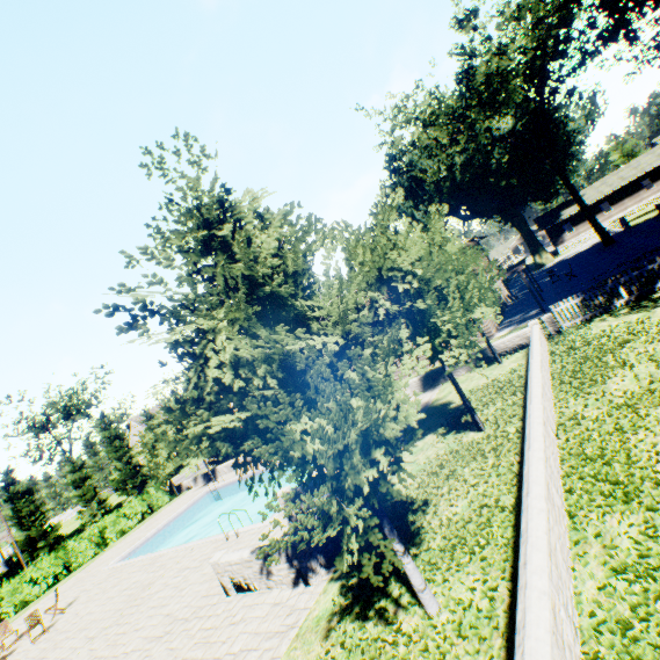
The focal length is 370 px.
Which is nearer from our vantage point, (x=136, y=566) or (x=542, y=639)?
(x=542, y=639)

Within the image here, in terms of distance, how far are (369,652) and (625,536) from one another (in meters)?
4.28

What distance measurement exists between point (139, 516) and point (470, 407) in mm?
29921

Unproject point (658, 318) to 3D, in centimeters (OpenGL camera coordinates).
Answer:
(1096, 41, -1265)

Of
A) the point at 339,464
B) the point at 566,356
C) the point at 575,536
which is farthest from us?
the point at 566,356

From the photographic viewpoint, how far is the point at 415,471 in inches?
453

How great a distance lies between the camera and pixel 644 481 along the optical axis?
20.9 ft

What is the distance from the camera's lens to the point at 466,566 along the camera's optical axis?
668 cm

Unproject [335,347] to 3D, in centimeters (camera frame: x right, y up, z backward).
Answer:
(8, -24, -544)

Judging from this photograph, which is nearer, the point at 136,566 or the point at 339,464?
the point at 339,464

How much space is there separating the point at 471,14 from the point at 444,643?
37.4m

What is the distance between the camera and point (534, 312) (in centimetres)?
2492

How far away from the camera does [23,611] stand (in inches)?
885

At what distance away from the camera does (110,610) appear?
47.2 ft

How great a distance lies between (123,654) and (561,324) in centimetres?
1982

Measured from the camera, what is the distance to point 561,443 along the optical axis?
8.65 m

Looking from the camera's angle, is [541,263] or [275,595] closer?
[275,595]

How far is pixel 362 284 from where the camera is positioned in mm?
5785

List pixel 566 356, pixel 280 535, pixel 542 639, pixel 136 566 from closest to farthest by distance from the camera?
pixel 542 639 < pixel 280 535 < pixel 566 356 < pixel 136 566

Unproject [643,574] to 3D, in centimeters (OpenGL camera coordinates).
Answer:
(396, -309, -487)

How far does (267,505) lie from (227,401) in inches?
65.5

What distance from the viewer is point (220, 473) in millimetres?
30619

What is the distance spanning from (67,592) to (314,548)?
21198 mm
